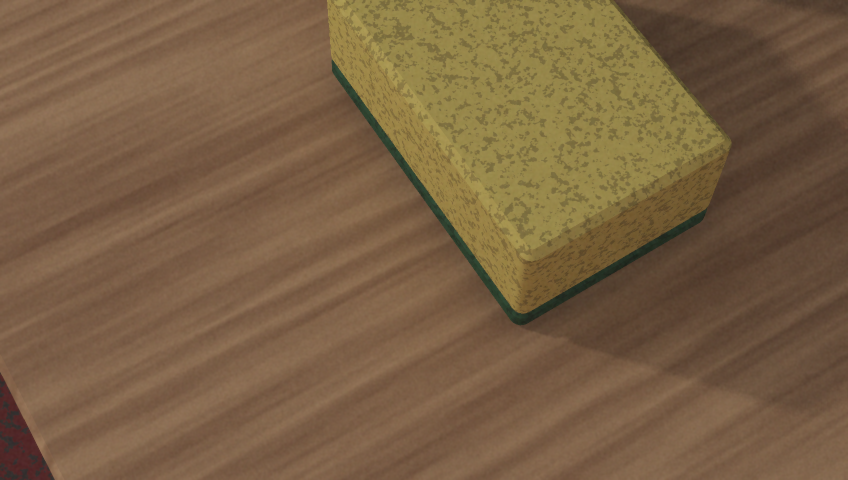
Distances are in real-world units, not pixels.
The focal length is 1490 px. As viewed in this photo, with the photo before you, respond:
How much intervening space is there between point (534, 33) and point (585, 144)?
0.109ft

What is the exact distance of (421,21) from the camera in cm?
36.3

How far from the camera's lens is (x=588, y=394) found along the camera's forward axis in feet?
1.180

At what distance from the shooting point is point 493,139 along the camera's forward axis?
1.140 feet

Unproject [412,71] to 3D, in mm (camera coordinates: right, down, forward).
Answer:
(-3, -40, 356)

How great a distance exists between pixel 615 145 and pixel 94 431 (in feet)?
0.461

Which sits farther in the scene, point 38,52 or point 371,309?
point 38,52

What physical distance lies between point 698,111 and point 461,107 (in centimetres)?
5.6

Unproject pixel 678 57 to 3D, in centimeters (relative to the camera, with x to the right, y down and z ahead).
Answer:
(6.9, -5.0, 40.5)

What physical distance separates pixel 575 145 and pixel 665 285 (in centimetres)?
5.0

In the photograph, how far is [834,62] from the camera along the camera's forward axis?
0.405 m

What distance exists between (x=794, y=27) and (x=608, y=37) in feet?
0.250

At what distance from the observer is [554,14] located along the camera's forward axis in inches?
14.34

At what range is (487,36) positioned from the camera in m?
0.361

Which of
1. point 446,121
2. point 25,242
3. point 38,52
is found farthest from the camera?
point 38,52

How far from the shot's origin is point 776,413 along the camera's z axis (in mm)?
358

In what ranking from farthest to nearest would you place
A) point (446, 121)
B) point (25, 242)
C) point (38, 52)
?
point (38, 52)
point (25, 242)
point (446, 121)

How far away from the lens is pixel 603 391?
36.0cm

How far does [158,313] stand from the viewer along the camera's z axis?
36.8 cm

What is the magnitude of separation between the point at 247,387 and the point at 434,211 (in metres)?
0.066

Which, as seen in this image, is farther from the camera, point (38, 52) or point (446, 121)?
point (38, 52)

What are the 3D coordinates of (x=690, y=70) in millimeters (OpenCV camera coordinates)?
(72, -46, 403)
